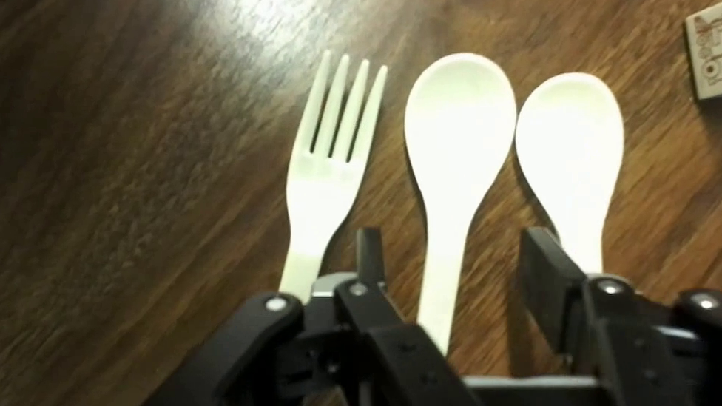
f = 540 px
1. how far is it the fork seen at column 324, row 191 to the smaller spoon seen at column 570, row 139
roughly 8.8 cm
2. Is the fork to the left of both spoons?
Yes, the fork is to the left of both spoons.
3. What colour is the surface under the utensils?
Brown
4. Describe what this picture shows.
A pale fork and two pale spoons lie side by side on a wood-grain surface, with black gripper jaws in front of them.
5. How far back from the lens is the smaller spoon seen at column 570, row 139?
roughly 18.9 cm
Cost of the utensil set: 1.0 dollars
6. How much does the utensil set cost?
The utensil set costs 1.0 dollars.
